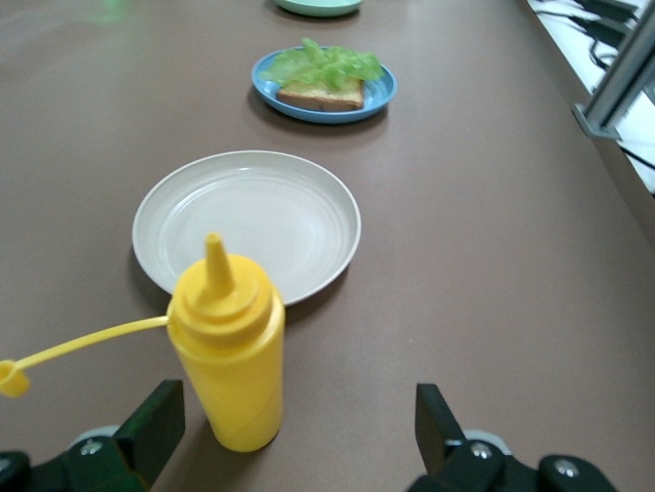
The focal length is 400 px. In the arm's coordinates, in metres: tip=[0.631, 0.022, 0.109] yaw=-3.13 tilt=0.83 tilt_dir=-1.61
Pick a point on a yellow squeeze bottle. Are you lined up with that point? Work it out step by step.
Yellow squeeze bottle: at (226, 308)
Where the gripper would land if lowered vertically: (301, 460)
Offset right in the picture ≈ -0.029 m
Offset up in the picture ≈ 0.016 m
Picture right, in the arm's axes = (cos(yaw), sin(yaw)) = (cos(-3.13), sin(-3.13)) = (-1.000, -0.012)
Picture up, in the arm's axes = (-sin(yaw), cos(yaw)) = (0.012, -1.000)
Move = offset right × picture right + offset up × picture up = -0.029 × (-1.000, -0.012) + 0.016 × (0.012, -1.000) = (0.029, -0.016) m
Goal = tip + move = (0.631, 0.022) + (0.029, -0.016) = (0.660, 0.006) m
Distance to move = √(0.029² + (-0.016)²) = 0.033 m
Lined up (within 0.02 m)? 0.033 ≥ 0.02, so no
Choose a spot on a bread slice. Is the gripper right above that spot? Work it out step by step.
Bread slice: at (317, 97)
Where the gripper would land if lowered vertically: (301, 460)
Offset right in the picture ≈ 0.005 m
Offset up in the picture ≈ 0.419 m
Picture right, in the arm's axes = (cos(yaw), sin(yaw)) = (cos(-3.13), sin(-3.13)) = (-1.000, -0.012)
Picture up, in the arm's axes = (-sin(yaw), cos(yaw)) = (0.012, -1.000)
Move = offset right × picture right + offset up × picture up = 0.005 × (-1.000, -0.012) + 0.419 × (0.012, -1.000) = (0.000, -0.419) m
Goal = tip + move = (0.631, 0.022) + (0.000, -0.419) = (0.631, -0.397) m
Distance to move = √(0.000² + (-0.419)²) = 0.419 m
Lined up (within 0.02 m)? 0.419 ≥ 0.02, so no
